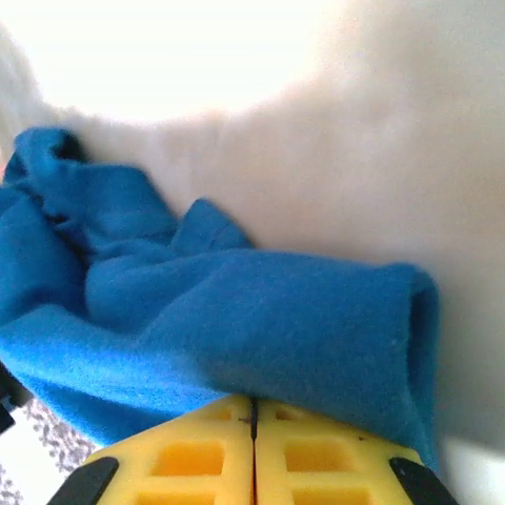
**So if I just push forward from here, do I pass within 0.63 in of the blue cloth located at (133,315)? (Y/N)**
N

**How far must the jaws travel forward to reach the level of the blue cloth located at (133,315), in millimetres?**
26 mm

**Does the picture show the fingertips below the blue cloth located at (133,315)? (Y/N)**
Y

